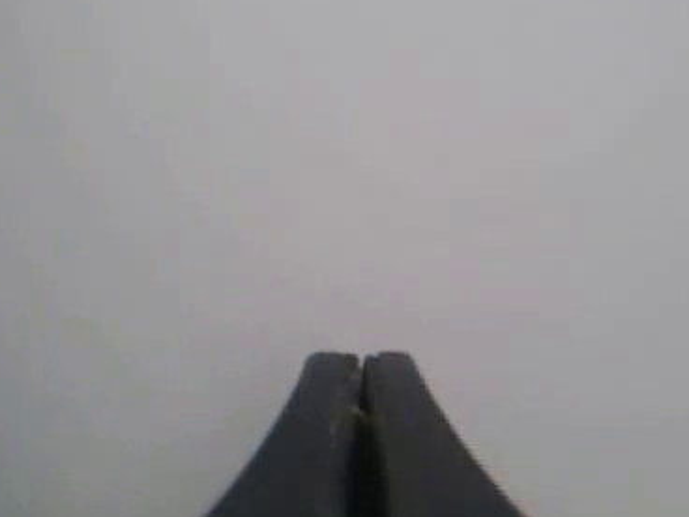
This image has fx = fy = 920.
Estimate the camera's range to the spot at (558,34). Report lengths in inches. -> 15.8 inches.
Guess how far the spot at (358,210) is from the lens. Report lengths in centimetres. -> 40.2 centimetres.
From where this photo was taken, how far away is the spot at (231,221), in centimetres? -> 39.9 centimetres.
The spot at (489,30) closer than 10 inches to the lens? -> No.
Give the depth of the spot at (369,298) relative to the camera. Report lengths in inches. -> 16.1 inches.
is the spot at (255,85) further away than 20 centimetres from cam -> Yes.
